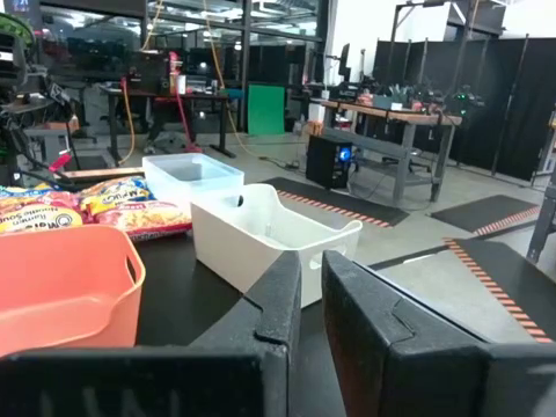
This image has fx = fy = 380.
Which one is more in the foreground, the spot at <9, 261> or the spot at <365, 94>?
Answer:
The spot at <9, 261>.
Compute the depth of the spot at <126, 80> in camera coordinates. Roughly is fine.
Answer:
3.6 m.
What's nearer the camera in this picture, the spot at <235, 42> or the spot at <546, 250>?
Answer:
The spot at <546, 250>.
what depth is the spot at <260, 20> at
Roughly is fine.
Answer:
4.6 m.
